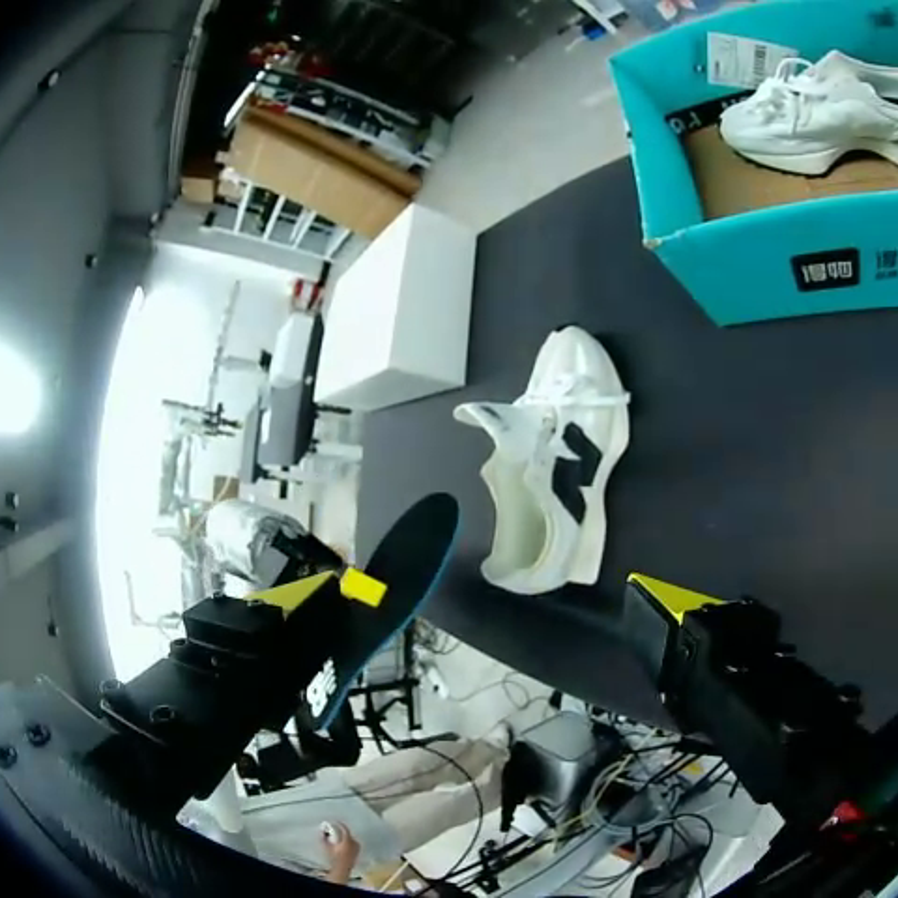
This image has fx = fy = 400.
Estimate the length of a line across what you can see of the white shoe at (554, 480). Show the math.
Actual span ≈ 23.2 cm
Edge pixels: (535, 368), (571, 580)
Apparent span = √((571 − 535)² + (580 − 368)²) = 215 px
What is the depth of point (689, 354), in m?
0.351
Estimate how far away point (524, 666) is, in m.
0.456
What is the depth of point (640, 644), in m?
0.090
